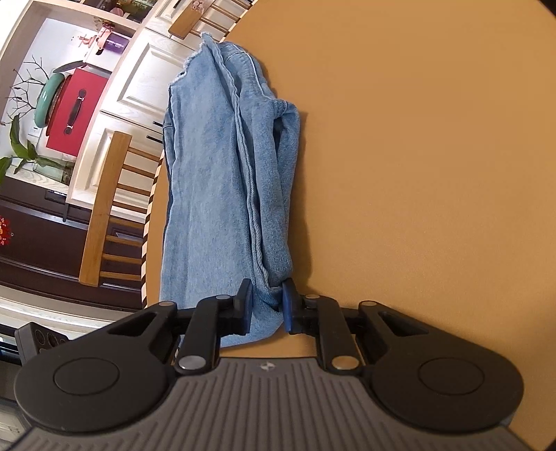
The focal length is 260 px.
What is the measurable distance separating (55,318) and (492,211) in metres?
2.179

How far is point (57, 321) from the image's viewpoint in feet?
4.357

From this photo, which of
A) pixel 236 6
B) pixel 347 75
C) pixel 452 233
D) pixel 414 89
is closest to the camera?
pixel 452 233

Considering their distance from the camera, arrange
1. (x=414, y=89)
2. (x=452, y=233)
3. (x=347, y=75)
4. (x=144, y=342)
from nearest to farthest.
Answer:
(x=144, y=342) < (x=452, y=233) < (x=414, y=89) < (x=347, y=75)

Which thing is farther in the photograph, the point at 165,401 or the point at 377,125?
the point at 377,125

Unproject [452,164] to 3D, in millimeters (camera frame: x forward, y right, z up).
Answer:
(115, 102, 36)

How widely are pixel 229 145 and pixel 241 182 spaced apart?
5.3 centimetres

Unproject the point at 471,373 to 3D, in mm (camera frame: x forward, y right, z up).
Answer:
(42, 50, -36)

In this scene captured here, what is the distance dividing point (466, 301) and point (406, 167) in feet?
0.278

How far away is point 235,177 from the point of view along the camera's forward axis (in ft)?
0.695

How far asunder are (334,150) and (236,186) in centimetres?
8.2

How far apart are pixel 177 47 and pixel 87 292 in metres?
1.747

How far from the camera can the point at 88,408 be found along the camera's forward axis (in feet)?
0.110

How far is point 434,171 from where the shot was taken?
12.4 cm

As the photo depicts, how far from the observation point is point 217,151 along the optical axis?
25.5 centimetres

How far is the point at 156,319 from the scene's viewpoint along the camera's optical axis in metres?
0.077

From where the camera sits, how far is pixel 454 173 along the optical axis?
0.375 feet

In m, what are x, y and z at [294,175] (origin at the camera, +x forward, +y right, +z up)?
(0.210, 0.020, 0.043)

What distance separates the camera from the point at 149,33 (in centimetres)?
82.3

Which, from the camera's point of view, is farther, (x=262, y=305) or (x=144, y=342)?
(x=262, y=305)

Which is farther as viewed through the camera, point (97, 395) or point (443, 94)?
point (443, 94)

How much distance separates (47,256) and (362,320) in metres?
2.011

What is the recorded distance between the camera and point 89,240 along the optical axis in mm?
587
